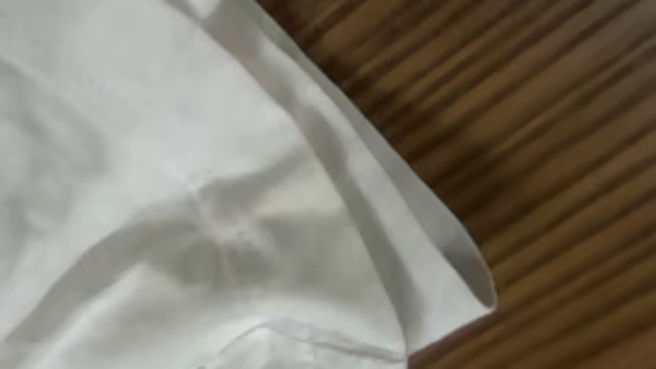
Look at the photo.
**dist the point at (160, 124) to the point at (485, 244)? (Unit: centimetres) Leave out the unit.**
7.4

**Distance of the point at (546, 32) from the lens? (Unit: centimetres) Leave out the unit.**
14.7

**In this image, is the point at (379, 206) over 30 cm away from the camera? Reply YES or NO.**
NO

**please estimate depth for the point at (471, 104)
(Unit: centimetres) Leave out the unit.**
15.3

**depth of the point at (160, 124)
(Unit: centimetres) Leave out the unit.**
14.4

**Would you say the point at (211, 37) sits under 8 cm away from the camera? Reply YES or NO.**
NO

